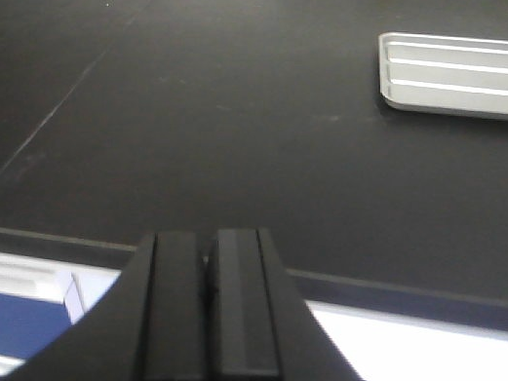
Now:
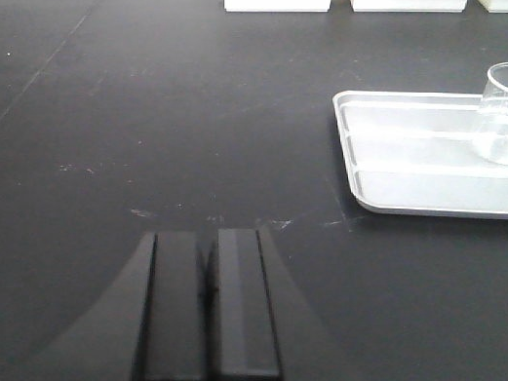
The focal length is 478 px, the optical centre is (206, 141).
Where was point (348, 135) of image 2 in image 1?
[387, 63]
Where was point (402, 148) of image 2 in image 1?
[430, 75]
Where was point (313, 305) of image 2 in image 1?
[351, 163]
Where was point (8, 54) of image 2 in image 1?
[107, 4]
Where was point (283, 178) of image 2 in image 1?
[332, 91]
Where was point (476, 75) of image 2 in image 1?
[501, 29]
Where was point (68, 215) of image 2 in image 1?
[169, 106]
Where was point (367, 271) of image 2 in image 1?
[393, 146]
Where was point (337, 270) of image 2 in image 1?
[371, 145]
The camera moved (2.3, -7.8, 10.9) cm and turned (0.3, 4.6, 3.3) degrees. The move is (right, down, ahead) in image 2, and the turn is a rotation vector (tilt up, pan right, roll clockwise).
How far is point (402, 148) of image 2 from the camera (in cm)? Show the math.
Same point in image 1: (430, 75)
Lens distortion: small
Corrected for the turn = (430, 75) rotated by (-0.3, -4.6, -3.3) degrees = (381, 68)
Disparity in y = 68 - 148 = -80 px
Pixels from centre = 68 - 141 = -73 px
Depth = (focal length × move down - pixels from centre × move ahead) / disparity = (478 × (-7.8) - (-73) × 10.9) / (-80) = (-3728.4 - (-795.7)) / (-80) = -2932.7 / (-80) = 36.7 cm
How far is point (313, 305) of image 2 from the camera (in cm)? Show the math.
Same point in image 1: (351, 163)
Lens distortion: small
Corrected for the turn = (351, 163) rotated by (-0.3, -4.6, -3.3) degrees = (311, 158)
Disparity in y = 158 - 305 = -147 px
Pixels from centre = 158 - 141 = 17 px
Depth = (focal length × move down - pixels from centre × move ahead) / disparity = (478 × (-7.8) - 17 × 10.9) / (-147) = (-3728.4 - 185.3) / (-147) = -3913.7 / (-147) = 26.6 cm
